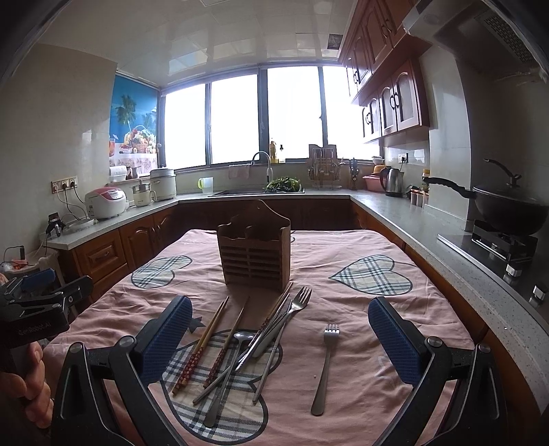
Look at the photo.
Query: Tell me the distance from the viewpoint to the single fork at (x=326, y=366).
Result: 9.6 inches.
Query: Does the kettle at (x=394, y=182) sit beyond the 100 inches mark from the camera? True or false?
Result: False.
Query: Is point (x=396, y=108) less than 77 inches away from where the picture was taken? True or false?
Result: True.
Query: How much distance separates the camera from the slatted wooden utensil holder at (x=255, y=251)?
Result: 16.9 inches.
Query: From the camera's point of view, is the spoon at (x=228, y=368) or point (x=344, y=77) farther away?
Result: Point (x=344, y=77).
